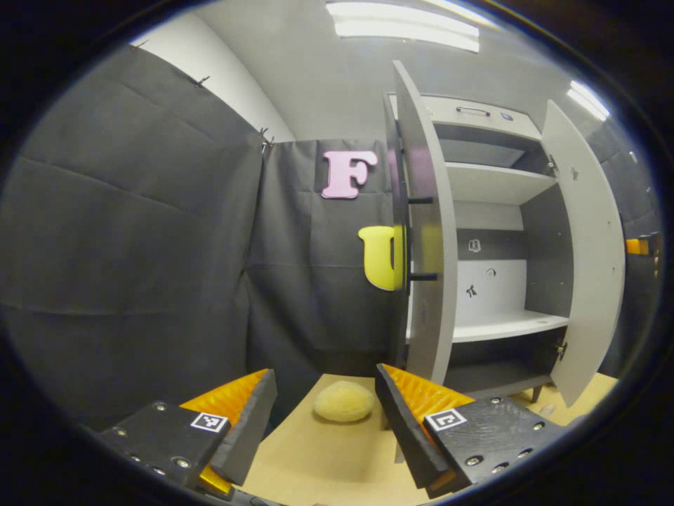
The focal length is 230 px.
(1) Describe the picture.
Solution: A wide-angle view shows two gripper fingers in front of a yellowish oval object on a light wooden surface, with an open cabinet on the right and black curtains with colored letters behind.
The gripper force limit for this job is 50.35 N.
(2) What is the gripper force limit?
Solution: The gripper force limit is 50.35 N.
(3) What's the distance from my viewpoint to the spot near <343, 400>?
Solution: 22.1 inches
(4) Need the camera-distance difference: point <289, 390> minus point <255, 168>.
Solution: -8.4 inches
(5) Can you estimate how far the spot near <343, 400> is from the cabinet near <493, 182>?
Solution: 35.5 inches
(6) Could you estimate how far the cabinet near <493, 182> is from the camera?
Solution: 21.3 inches
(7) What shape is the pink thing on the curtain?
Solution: It is shaped like the letter F.
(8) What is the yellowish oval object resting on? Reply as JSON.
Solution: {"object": "yellowish oval object", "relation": "on", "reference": "light wooden surface"}
